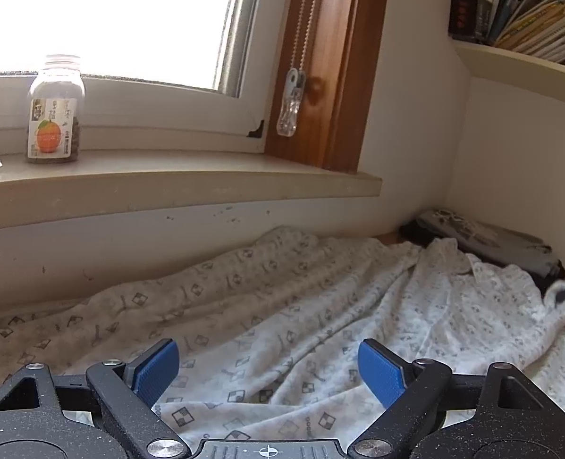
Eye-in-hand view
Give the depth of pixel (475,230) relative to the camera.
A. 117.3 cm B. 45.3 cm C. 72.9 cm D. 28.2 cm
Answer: C
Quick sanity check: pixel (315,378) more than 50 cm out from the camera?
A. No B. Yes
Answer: A
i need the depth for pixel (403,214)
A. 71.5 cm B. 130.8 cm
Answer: A
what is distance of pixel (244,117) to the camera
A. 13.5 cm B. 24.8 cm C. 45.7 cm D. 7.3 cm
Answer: C
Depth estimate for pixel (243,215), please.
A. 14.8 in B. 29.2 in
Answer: A
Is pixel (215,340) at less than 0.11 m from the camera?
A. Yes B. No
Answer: B
